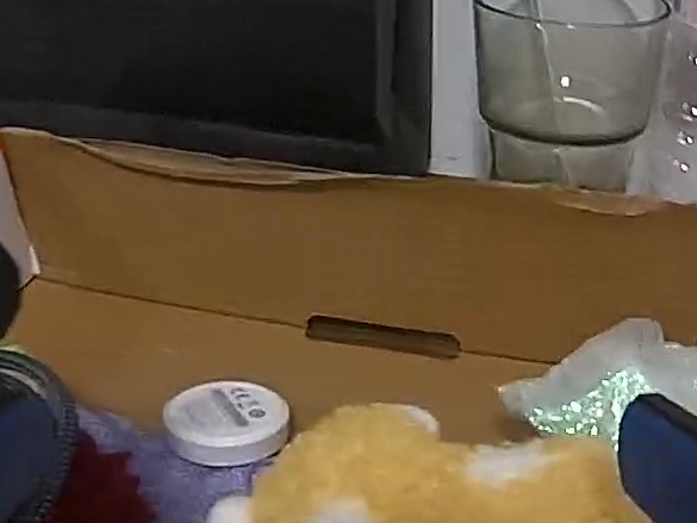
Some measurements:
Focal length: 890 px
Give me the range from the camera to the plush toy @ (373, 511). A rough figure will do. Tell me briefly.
The plush toy @ (373, 511) sits 19cm from the camera.
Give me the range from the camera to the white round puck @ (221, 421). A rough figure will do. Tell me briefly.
The white round puck @ (221, 421) sits 27cm from the camera.
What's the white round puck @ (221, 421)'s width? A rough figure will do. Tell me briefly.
From the image, the width of the white round puck @ (221, 421) is estimated at 4cm.
